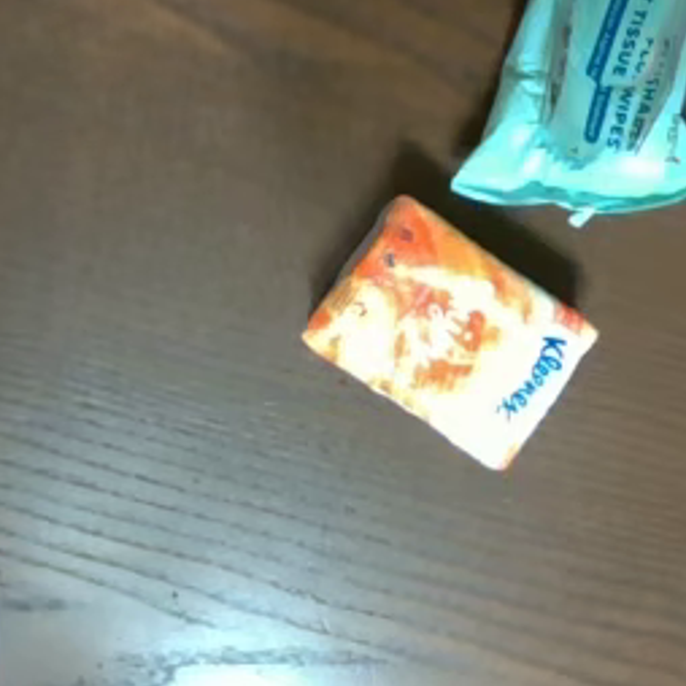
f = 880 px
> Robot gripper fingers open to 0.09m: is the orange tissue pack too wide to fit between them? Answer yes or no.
No.
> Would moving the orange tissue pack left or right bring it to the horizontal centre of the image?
Left.
